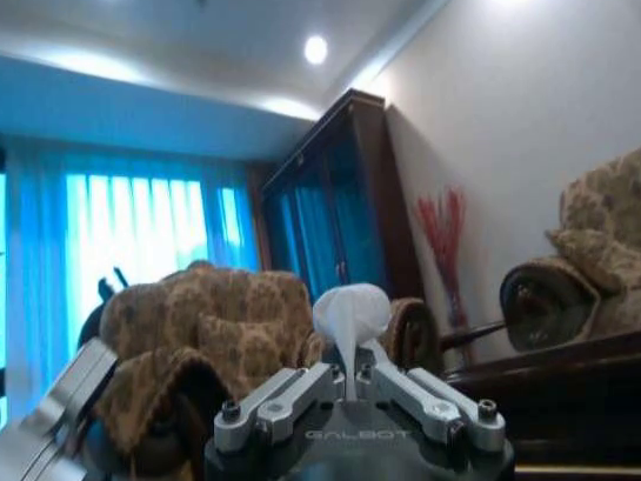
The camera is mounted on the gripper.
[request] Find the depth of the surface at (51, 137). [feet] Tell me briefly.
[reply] That's 10.3ft.
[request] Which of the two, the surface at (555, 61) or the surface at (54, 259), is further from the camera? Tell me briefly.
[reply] The surface at (54, 259) is deeper.
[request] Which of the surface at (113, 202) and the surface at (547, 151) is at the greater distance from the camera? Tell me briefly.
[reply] My answer is the surface at (113, 202).
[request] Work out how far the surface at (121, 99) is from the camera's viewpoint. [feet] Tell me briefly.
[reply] 9.6ft from the camera.
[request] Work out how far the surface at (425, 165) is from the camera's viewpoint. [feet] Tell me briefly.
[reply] 9.9ft, roughly.
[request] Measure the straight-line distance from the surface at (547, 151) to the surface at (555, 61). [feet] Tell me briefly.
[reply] Looks like 1.3ft.
